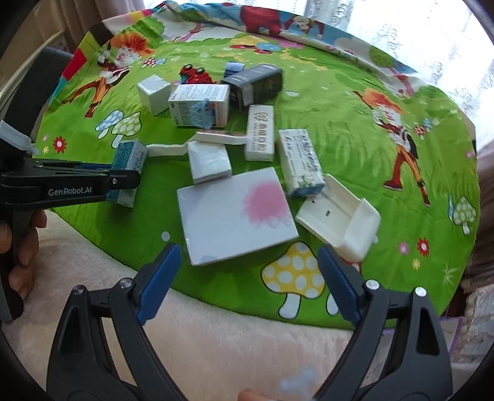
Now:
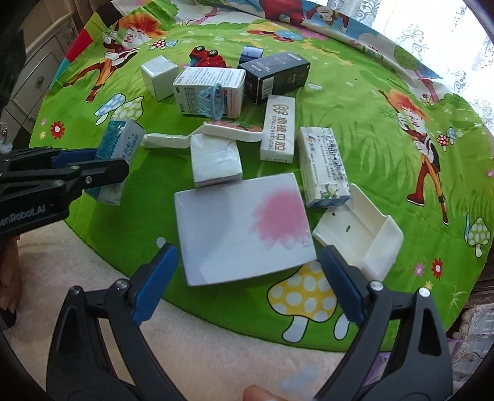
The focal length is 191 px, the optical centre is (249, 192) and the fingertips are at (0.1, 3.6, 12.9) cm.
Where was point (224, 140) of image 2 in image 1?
[215, 145]
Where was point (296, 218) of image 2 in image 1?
[278, 203]
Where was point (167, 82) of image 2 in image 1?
[162, 99]
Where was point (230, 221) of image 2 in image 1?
[223, 209]
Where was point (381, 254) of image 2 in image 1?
[360, 232]
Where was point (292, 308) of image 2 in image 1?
[284, 286]
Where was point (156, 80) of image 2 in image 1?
[152, 97]
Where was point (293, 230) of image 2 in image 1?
[276, 213]
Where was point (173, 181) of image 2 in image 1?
[172, 183]
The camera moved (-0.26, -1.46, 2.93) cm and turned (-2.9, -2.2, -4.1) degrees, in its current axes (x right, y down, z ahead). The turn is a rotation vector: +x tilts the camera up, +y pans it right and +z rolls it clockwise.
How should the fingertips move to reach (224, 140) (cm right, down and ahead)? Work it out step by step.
In image 1: (215, 145)
Lens distortion: small
With the camera's turn undone = (215, 145) rotated by (2.9, 2.2, 4.1) degrees = (226, 133)
Parallax in y = 133 - 140 = -7 px, too small to triangulate
Depth ~ 13.1 cm
Right of the camera ~ -1.8 cm
Down from the camera ~ -3.7 cm
From the fingertips = (right, down, depth) - fingertips = (-1.8, -3.7, 13.1) - (0.1, 3.6, 12.9) = (-1.9, -7.3, 0.2) cm
If I closed now, would that point be between the fingertips? no
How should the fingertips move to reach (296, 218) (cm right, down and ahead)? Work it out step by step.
In image 1: (278, 203)
Lens distortion: small
With the camera's turn undone = (278, 203) rotated by (2.9, 2.2, 4.1) degrees = (285, 196)
Parallax in y = 196 - 218 = -22 px
Pixels from centre = 196 - 192 = 4 px
Depth = (focal length * move down - pixels from centre * move ahead) / parallax = (191 * (-1.46) - 4 * 2.93) / (-22) = (-278.86 - 11.72) / (-22) = -290.58 / (-22) = 13.2 cm
Right of the camera ~ 3.4 cm
Down from the camera ~ 1.8 cm
From the fingertips = (right, down, depth) - fingertips = (3.4, 1.8, 13.2) - (0.1, 3.6, 12.9) = (3.3, -1.8, 0.3) cm
If I closed now, would that point be between the fingertips? maybe
